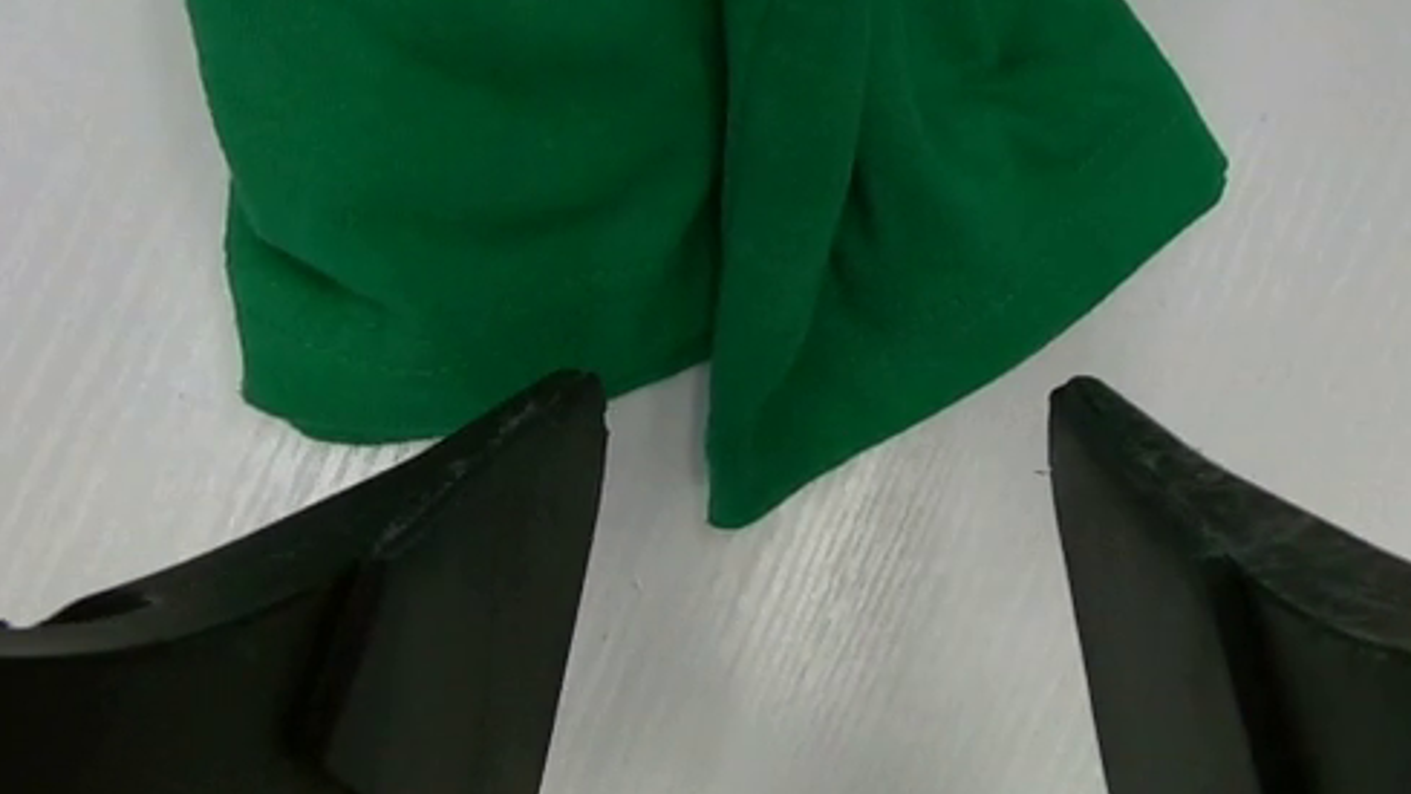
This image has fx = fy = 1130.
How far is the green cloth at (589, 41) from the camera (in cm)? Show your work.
Actual span ≈ 15.3 cm
Edge pixels: (197, 41), (1149, 41)
Span in pixels = 1149 − 197 = 952 px
Distance = focal length × actual span / span in pixels = 1130 × 15.3 / 952 = 18.2 cm
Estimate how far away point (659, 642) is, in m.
0.200
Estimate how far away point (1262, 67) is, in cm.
22.0
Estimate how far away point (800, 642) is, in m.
0.206
